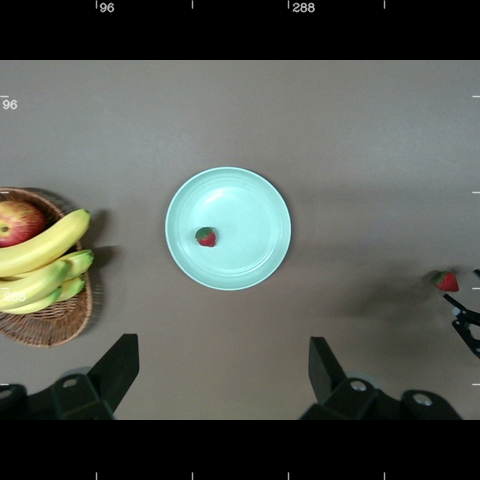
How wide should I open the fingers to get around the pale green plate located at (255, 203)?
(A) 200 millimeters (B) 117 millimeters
A
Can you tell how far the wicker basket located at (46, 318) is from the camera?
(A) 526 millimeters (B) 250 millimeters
A
